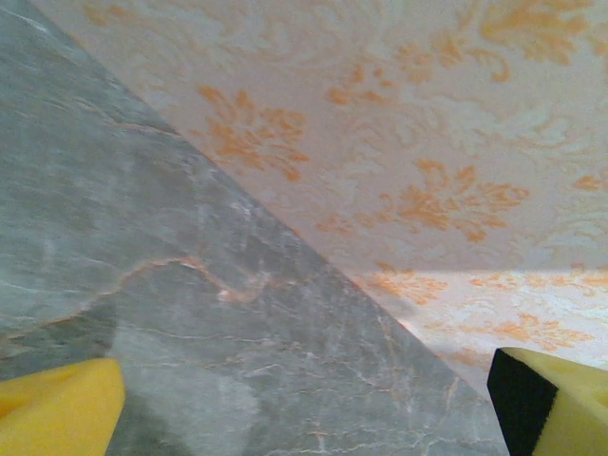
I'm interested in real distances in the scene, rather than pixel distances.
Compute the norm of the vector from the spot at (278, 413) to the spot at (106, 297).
About 11.4 centimeters.
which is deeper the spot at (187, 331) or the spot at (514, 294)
The spot at (514, 294) sits farther back.
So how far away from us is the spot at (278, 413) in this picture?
About 20.4 centimeters from the camera.
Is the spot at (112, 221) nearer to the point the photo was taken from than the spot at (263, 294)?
yes
